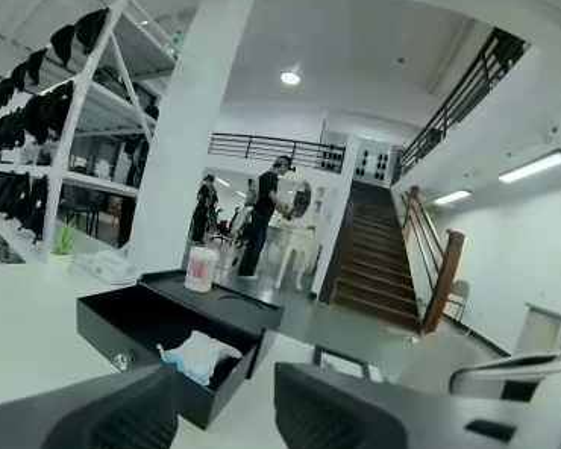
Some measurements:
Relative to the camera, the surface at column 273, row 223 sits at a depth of 309.8 centimetres.
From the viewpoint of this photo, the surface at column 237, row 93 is 622.8 centimetres away.
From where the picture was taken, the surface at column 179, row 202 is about 114.0 centimetres away.
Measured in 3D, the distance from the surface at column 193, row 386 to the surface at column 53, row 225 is 98.8 centimetres.
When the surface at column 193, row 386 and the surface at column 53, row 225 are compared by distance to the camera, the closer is the surface at column 193, row 386.
